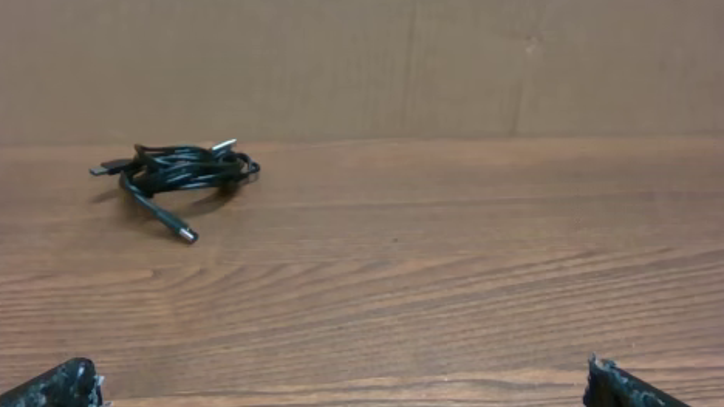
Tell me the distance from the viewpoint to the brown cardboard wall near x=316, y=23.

55.6 centimetres

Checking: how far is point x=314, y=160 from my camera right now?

56.4 centimetres

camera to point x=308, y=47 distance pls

56.6 centimetres

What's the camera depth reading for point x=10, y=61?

52.7 centimetres

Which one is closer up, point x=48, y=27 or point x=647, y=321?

Point x=647, y=321

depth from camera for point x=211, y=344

32.1 centimetres

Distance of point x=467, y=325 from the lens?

34.7 centimetres

